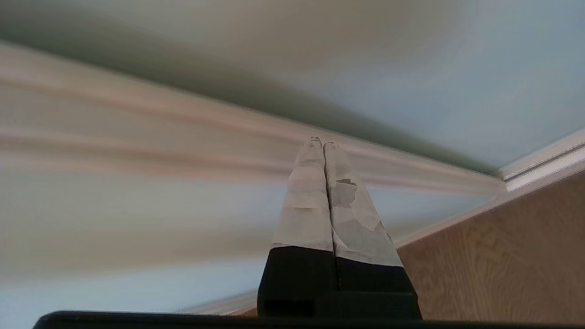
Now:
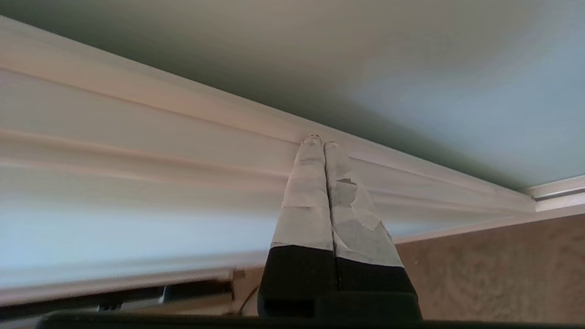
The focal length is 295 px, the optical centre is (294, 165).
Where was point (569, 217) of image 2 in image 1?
[476, 215]
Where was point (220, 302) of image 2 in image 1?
out of view
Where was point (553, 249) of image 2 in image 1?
[472, 243]
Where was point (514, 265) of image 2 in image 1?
[448, 263]
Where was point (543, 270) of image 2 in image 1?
[469, 263]
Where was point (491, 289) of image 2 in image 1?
[436, 288]
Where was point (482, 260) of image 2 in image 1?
[424, 264]
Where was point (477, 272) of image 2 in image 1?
[423, 275]
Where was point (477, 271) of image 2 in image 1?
[422, 274]
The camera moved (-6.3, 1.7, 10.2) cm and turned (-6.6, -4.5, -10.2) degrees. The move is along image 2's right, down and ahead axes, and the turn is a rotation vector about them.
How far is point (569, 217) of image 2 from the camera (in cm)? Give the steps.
In image 1: (476, 215)
Lens distortion: small
Corrected for the turn = (476, 215) rotated by (6.6, 4.5, 10.2) degrees = (496, 217)
Parallax in x = 496 - 569 = -73 px
Pixels from centre = 496 - 294 = 202 px
Depth = (focal length * move right - pixels from centre * move ahead) / parallax = (295 * (-6.3) - 202 * 10.2) / (-73) = (-1858.5 - 2060.4) / (-73) = -3918.9 / (-73) = 53.7 cm
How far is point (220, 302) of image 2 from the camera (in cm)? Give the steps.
In image 1: out of view, so can't triangulate
Depth by eye ~ 118.8 cm
